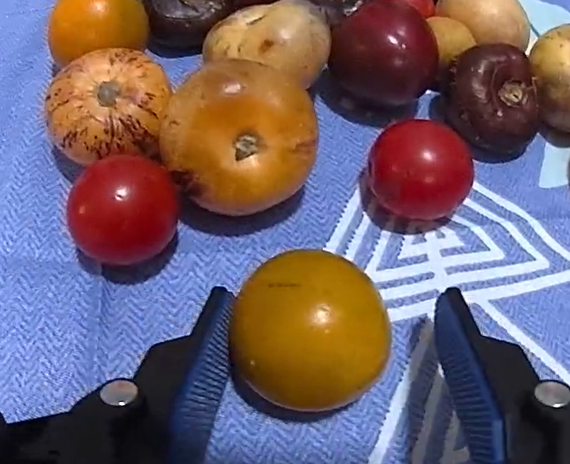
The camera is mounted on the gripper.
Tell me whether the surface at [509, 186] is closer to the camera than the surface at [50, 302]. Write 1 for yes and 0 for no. 0
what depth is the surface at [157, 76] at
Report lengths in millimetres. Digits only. 138
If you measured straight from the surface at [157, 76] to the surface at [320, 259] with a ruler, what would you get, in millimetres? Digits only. 76
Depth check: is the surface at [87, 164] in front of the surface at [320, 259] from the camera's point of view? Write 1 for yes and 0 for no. 0
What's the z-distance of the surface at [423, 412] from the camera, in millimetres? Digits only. 120
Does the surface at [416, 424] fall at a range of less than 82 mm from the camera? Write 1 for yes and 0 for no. 0
